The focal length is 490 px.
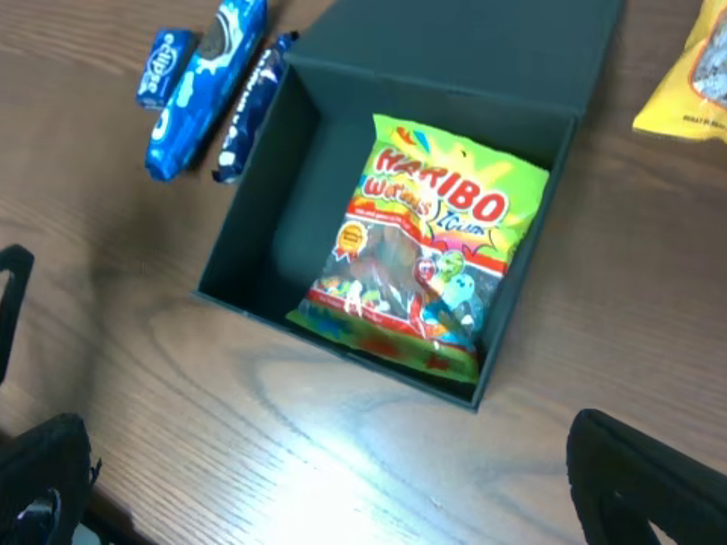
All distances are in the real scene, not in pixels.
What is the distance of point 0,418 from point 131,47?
1.299 ft

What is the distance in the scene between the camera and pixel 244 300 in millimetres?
394

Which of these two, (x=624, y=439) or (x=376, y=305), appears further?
(x=376, y=305)

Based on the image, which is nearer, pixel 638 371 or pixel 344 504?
pixel 638 371

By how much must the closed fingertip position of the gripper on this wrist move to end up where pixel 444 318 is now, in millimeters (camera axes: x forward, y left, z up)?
(243, -62, 3)

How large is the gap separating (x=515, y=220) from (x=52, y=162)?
46.2 cm

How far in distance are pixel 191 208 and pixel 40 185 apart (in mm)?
193

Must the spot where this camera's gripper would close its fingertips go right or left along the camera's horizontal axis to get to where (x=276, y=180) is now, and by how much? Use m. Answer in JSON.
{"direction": "left", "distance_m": 0.061}

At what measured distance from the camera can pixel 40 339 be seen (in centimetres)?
44.9

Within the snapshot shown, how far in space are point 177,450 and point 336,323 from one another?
178 millimetres

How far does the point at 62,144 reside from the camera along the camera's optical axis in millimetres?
490

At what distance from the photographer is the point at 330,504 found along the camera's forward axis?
359 millimetres

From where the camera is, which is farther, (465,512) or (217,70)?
(217,70)

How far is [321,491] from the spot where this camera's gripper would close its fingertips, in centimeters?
29.7

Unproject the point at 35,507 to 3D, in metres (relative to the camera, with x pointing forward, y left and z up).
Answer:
(0.079, 0.056, -0.040)

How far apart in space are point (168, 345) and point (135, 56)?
1.003ft

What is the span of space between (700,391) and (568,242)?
12.0 cm

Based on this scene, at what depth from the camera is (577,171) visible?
1.196 ft

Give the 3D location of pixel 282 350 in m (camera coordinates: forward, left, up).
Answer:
(0.390, 0.066, -0.062)

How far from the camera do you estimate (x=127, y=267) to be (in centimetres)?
44.1

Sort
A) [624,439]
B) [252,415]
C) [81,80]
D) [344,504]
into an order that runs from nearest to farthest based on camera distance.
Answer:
[624,439]
[344,504]
[252,415]
[81,80]

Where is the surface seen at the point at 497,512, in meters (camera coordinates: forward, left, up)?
(0.334, -0.088, -0.159)

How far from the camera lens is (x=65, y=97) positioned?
502 mm

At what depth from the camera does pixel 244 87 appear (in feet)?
1.470

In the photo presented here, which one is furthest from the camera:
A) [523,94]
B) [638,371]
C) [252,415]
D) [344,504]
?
[252,415]

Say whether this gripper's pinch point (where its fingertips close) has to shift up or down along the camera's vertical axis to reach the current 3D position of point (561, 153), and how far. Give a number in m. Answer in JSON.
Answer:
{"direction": "up", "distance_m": 0.102}

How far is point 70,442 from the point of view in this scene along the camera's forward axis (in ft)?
0.281
